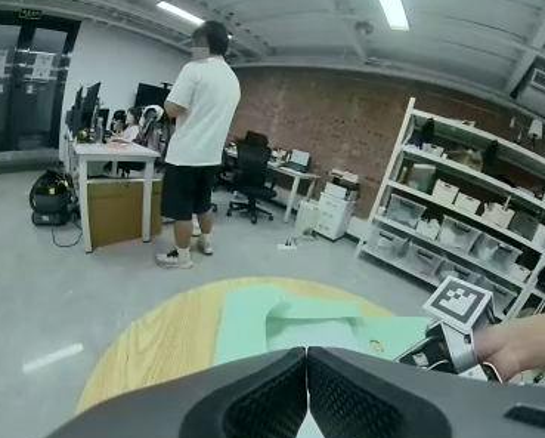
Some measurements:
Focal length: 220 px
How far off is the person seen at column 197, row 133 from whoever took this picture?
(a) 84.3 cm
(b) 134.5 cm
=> (b) 134.5 cm
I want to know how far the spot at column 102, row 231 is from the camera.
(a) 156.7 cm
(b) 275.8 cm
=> (a) 156.7 cm
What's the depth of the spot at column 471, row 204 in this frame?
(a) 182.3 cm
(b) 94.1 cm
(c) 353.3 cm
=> (a) 182.3 cm
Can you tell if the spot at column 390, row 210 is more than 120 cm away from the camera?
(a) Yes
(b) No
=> (a) Yes
